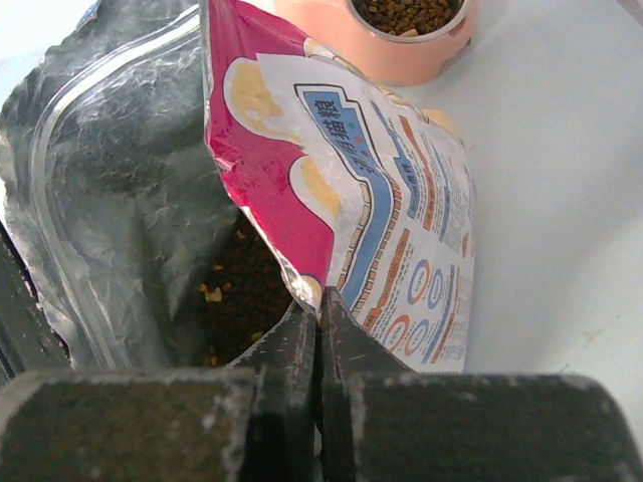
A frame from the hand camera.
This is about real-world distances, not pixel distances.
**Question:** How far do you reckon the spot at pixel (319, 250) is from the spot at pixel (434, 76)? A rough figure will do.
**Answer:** Between the spot at pixel (319, 250) and the spot at pixel (434, 76), the distance is 397 mm.

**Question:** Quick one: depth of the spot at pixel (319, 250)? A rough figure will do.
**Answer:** The spot at pixel (319, 250) sits 144 mm from the camera.

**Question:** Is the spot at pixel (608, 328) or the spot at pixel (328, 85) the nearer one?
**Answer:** In this photo, of the spot at pixel (608, 328) and the spot at pixel (328, 85), the one closer to the camera is the spot at pixel (328, 85).

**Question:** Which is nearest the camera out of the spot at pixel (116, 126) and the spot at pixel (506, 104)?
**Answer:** Between the spot at pixel (116, 126) and the spot at pixel (506, 104), the one closer to the camera is the spot at pixel (116, 126).

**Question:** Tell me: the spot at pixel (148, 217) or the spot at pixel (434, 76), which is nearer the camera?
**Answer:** Between the spot at pixel (148, 217) and the spot at pixel (434, 76), the one that comes first in depth is the spot at pixel (148, 217).

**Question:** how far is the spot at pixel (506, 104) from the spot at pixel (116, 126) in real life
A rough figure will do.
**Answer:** The distance separating the spot at pixel (116, 126) and the spot at pixel (506, 104) is roughly 401 mm.

